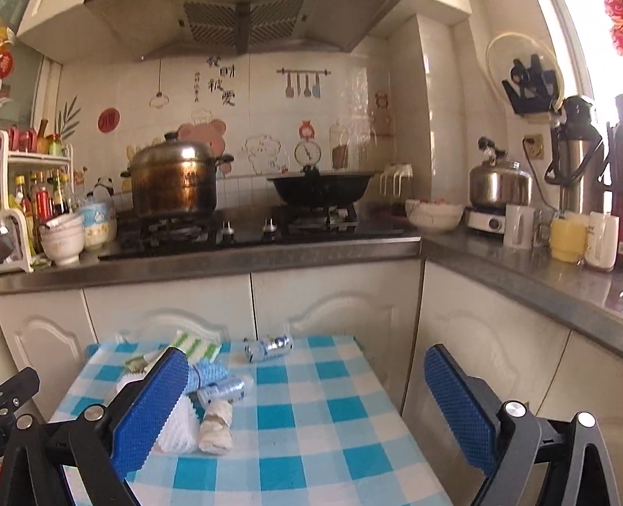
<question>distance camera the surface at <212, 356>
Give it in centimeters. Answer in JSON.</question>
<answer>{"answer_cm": 47.5}</answer>
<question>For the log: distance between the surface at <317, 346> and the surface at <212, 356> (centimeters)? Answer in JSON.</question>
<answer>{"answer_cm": 23.0}</answer>
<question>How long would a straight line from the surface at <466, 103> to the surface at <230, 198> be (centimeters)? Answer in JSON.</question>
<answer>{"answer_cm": 97.6}</answer>
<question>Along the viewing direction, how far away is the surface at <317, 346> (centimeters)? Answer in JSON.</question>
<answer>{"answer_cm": 60.4}</answer>
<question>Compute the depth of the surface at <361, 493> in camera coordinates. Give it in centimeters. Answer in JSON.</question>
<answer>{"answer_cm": 25.7}</answer>
